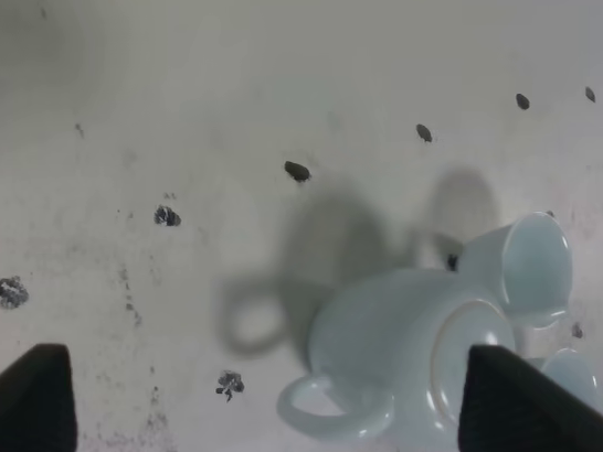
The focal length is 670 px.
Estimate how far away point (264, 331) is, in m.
0.294
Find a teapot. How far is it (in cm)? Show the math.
Pixel: (390, 342)
Edge pixels: (367, 437), (442, 271)
Span in pixels = √((442 − 367)² + (437 − 271)²) = 182 px
Physical span ≈ 7.3 cm
Depth = focal length × physical span ÷ span in pixels = 670 × 7.3 ÷ 182 = 26.9 cm
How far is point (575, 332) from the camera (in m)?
0.416
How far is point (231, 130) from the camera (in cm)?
29.1
